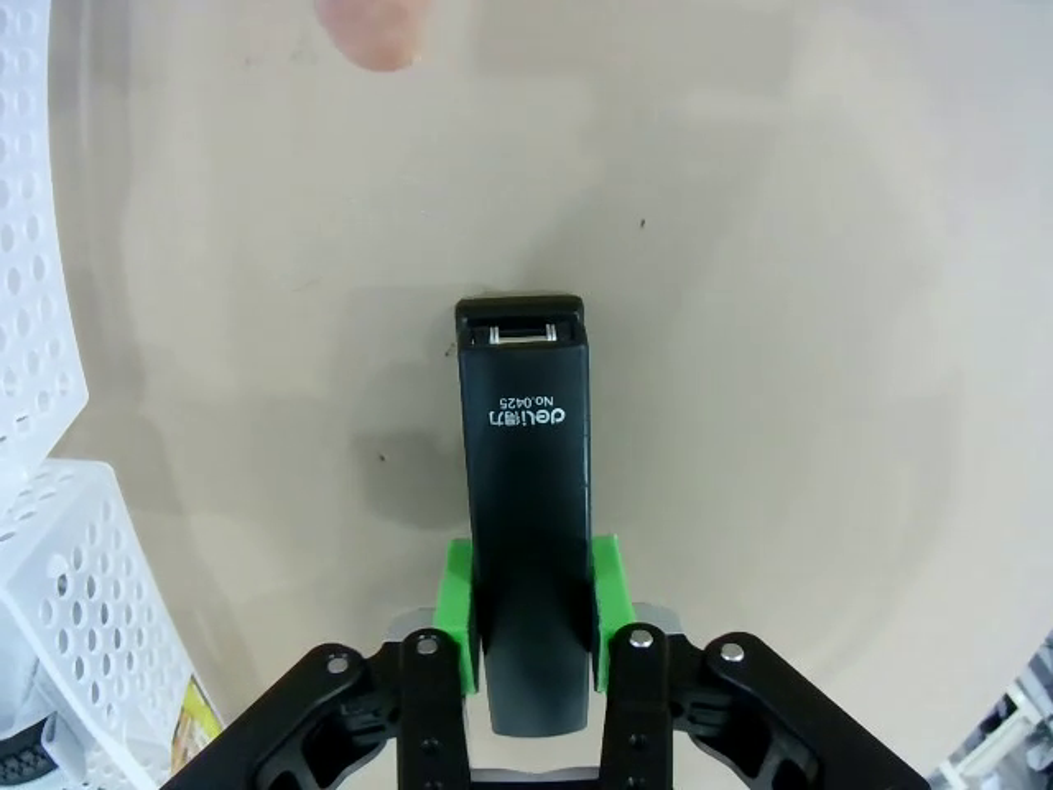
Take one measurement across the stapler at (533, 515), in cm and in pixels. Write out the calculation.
Physical span ≈ 2.5 cm
Endpoints: (471, 518), (589, 513)
Span in the image = √((589 - 471)² + (518 - 513)²) = 118 px
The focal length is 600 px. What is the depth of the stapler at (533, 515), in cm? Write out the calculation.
Depth = focal length · physical span / span in the image = 600 · 2.5 / 118 = 12.7 cm
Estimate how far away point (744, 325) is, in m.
0.157
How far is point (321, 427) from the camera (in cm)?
16.5
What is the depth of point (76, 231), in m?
0.131
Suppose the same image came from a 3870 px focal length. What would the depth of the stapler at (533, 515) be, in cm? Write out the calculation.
Depth = focal length · physical span / span in the image = 3870 · 2.5 / 118 = 82.0 cm
